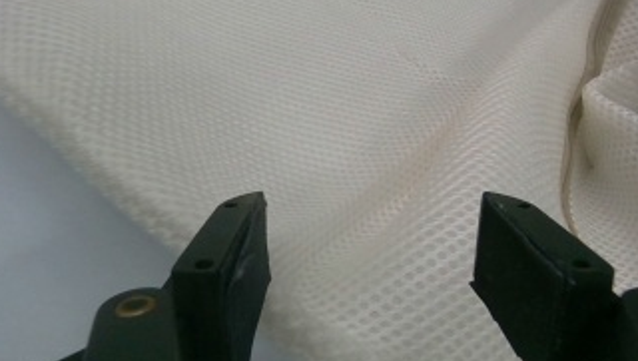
Q: What's the distance to pixel (507, 324) from the camera position? Tell me briefly.
A: Somewhere near 0.086 m.
Q: How much distance separates the camera from pixel (44, 62)? Tell me briefly.
A: Estimated at 0.154 m.
Q: what is distance of pixel (2, 114) to the camera
Answer in a sentence.
A: It's roughly 0.177 m from the lens.
Q: how far away is pixel (28, 88) from the camera in this shot
Tell me briefly.
A: Approximately 0.144 m.
Q: For my depth test, please say which of pixel (10, 258) and pixel (383, 358) is the farther object. Answer in a sentence.
A: Pixel (10, 258) is the farther one.
Q: From the camera's point of view, is pixel (304, 178) more than 0.27 m away?
A: No
Q: Not the pixel distance, the real one: how far is pixel (10, 258) from pixel (2, 114)? Tell me briefly.
A: About 0.062 m apart.
Q: What's the spatial distance between pixel (304, 178) and pixel (383, 358)? Answer in a sentence.
A: That's roughly 0.081 m.
